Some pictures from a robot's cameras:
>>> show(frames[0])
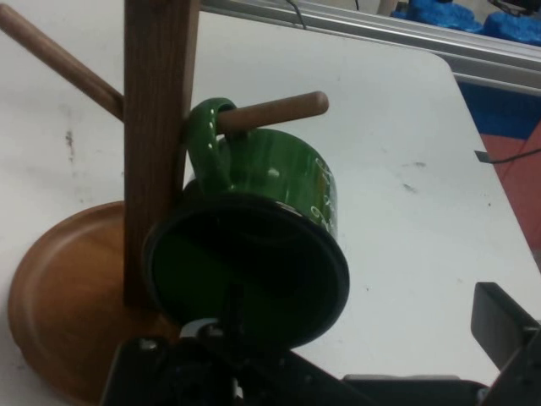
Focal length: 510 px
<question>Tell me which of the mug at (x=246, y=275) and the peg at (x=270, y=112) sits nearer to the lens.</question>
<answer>The peg</answer>
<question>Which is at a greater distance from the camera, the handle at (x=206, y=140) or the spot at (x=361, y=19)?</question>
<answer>The spot at (x=361, y=19)</answer>
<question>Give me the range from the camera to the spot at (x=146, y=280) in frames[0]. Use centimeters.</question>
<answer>23.3 cm</answer>
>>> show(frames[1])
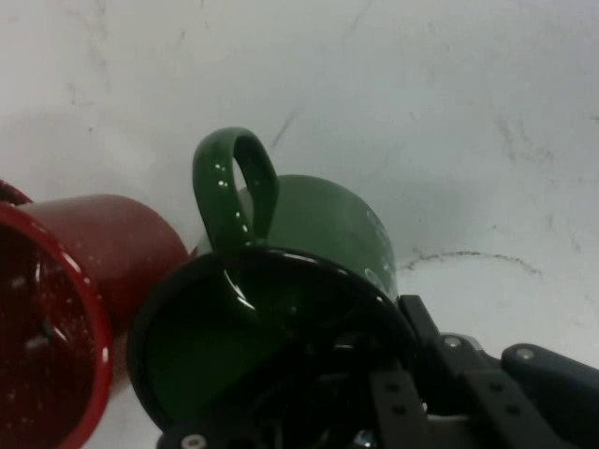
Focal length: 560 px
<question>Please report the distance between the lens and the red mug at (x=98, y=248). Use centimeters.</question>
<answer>21.6 cm</answer>
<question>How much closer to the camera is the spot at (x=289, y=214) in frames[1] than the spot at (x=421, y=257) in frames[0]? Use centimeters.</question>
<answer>23.3 cm</answer>
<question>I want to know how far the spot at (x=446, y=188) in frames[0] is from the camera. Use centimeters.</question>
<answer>45.6 cm</answer>
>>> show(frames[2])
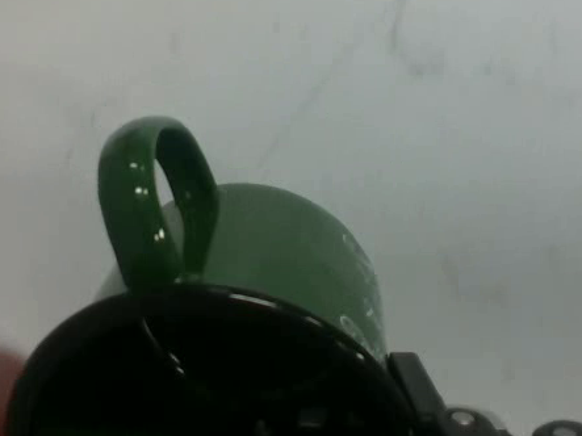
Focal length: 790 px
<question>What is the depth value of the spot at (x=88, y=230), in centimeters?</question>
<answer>30.3 cm</answer>
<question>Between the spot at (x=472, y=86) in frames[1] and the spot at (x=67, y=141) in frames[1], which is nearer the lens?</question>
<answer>The spot at (x=472, y=86) in frames[1]</answer>
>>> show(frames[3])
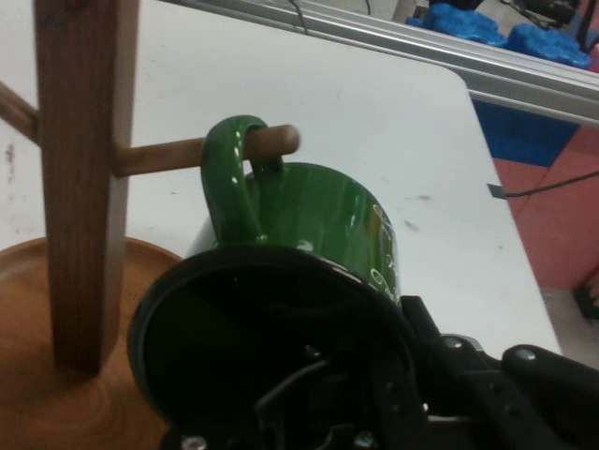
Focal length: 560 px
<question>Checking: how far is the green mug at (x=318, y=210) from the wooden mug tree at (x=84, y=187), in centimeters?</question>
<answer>7.8 cm</answer>
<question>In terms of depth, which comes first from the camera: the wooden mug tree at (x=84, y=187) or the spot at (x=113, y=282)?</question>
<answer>The wooden mug tree at (x=84, y=187)</answer>
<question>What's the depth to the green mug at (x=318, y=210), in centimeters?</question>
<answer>16.5 cm</answer>
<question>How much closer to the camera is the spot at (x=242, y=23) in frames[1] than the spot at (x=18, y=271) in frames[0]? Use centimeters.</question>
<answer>4.4 cm</answer>
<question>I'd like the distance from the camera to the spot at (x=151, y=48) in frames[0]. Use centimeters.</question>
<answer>18.0 cm</answer>
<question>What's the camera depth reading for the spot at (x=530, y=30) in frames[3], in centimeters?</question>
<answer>94.6 cm</answer>
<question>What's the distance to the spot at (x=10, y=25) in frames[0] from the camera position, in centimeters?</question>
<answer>20.0 cm</answer>
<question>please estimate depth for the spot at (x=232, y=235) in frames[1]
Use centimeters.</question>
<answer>13.4 cm</answer>
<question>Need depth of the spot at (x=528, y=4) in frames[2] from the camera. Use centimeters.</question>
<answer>29.1 cm</answer>
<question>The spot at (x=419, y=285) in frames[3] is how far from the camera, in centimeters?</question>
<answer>38.8 cm</answer>
